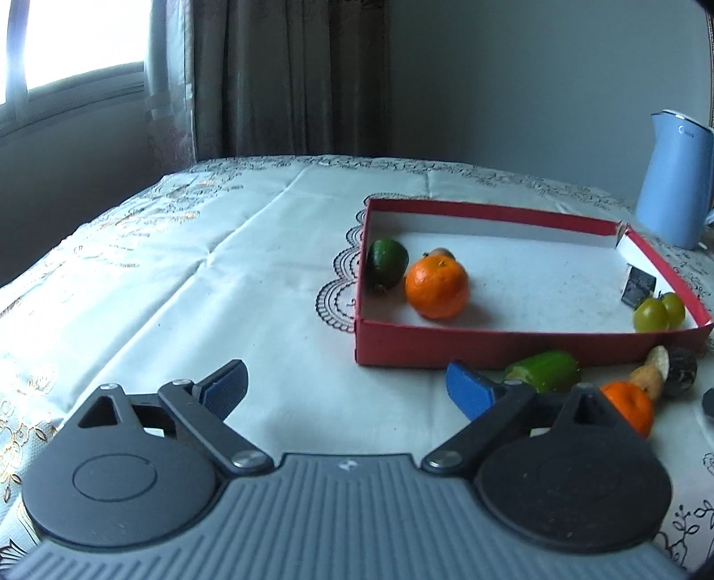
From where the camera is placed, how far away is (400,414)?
156mm

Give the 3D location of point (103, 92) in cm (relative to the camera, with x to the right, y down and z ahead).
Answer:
(-59.1, -46.0, 53.3)

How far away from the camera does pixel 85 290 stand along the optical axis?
24.0cm

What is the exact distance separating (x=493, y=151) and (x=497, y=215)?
3.082ft

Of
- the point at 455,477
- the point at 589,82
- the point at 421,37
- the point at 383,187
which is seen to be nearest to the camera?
the point at 455,477

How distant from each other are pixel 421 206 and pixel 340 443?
240 mm

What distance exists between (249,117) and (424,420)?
0.773 m

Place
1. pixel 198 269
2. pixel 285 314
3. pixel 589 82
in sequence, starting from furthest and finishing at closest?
pixel 589 82
pixel 198 269
pixel 285 314

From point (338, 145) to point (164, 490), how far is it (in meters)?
1.214

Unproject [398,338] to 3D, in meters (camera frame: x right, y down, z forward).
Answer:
(0.025, 0.028, 0.166)

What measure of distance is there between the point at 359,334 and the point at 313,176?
1.239ft

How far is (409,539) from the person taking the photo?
40 mm

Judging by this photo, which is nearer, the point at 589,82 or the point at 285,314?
the point at 285,314

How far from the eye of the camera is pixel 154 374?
0.556ft

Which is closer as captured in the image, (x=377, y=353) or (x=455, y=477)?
(x=455, y=477)

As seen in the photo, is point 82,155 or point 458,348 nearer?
point 458,348

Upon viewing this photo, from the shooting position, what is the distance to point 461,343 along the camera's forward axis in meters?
0.163

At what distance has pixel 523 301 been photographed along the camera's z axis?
229mm

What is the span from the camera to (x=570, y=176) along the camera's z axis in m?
0.945

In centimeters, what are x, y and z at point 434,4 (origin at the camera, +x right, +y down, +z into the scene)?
(32.0, -104.3, 88.6)

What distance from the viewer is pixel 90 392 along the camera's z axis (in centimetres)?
14.9

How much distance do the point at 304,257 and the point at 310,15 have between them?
33.70 inches

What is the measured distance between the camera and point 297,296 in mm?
239
